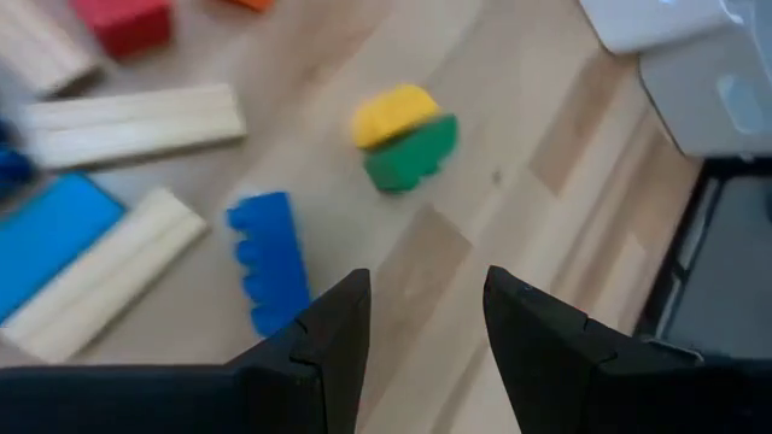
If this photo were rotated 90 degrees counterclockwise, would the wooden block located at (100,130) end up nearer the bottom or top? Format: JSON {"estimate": "bottom"}
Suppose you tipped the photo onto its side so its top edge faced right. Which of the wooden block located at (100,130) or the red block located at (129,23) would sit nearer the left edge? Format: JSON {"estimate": "the wooden block"}
